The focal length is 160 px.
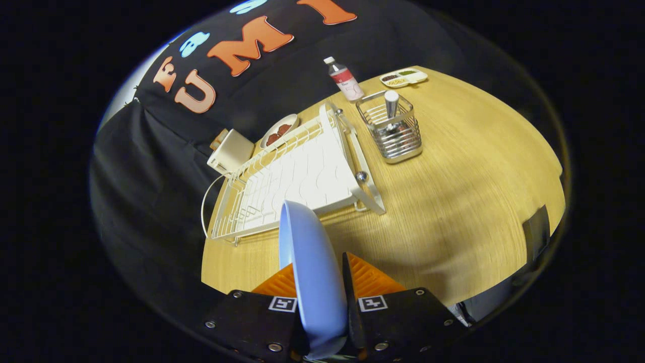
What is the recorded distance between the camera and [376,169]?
10.61 inches

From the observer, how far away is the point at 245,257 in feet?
1.07

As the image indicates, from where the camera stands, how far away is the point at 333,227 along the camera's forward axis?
251 millimetres

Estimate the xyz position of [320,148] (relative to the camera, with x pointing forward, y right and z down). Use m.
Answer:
(0.372, -0.015, -0.105)

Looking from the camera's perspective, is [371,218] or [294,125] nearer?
[371,218]

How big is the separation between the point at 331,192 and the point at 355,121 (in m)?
0.22

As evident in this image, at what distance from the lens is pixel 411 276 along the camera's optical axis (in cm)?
15.8

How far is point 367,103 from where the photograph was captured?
0.40 meters

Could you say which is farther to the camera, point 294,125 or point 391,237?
point 294,125

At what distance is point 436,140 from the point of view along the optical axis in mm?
231

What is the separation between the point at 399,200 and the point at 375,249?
0.09 meters

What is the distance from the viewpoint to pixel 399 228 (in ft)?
0.66

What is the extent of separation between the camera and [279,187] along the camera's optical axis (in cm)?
37.7

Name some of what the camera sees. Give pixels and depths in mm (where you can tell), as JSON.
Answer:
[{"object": "spoon", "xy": [391, 108]}, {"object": "white dish rack", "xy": [282, 176], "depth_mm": 397}, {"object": "wire basket", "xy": [391, 133]}, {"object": "blue plate", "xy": [311, 262]}]

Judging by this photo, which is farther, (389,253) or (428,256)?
(389,253)

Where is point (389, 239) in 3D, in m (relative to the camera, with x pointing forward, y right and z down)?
(0.201, 0.083, 0.078)

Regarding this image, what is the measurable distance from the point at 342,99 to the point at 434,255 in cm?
56.5

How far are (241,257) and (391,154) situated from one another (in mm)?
415
